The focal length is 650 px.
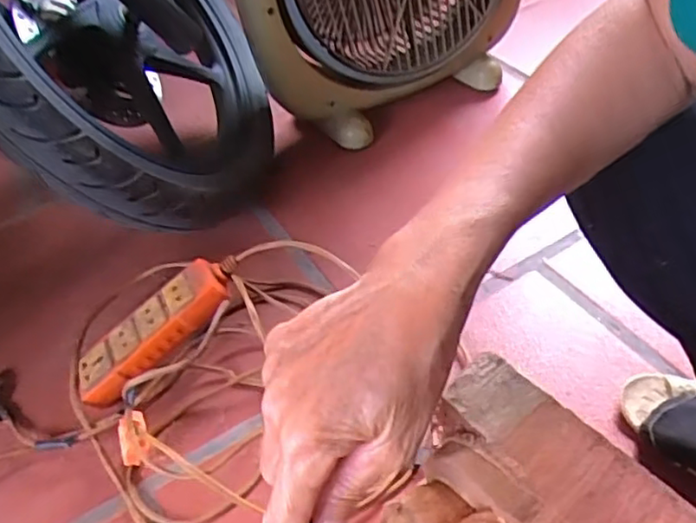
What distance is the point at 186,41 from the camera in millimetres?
788

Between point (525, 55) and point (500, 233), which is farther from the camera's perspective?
point (525, 55)

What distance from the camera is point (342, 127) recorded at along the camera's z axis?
3.179 ft

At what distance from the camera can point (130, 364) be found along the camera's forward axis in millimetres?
674

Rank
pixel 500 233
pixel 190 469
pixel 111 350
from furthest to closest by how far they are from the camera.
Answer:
pixel 111 350 > pixel 190 469 > pixel 500 233

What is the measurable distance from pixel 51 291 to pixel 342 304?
2.130ft

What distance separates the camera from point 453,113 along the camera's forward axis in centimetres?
102.9

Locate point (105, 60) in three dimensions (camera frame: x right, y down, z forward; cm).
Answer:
(-27.3, -22.6, 73.0)

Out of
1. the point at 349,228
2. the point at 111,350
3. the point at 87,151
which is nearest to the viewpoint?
the point at 87,151

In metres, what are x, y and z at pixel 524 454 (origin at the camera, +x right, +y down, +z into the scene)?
(0.088, 0.096, 0.323)

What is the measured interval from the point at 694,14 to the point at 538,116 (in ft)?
0.273

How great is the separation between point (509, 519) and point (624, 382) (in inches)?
16.65

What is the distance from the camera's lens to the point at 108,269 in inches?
32.69

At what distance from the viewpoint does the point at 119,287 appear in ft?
2.638

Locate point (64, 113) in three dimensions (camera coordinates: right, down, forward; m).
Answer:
(-0.266, -0.138, 0.610)

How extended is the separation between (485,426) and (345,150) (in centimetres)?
69.8

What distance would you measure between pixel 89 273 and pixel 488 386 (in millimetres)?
633

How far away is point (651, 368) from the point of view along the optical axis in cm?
67.9

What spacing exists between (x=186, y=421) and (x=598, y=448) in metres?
0.475

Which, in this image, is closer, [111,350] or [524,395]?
[524,395]

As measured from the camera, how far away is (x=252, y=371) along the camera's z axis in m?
0.710

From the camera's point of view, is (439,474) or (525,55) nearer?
(439,474)

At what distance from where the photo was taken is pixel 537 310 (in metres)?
0.741
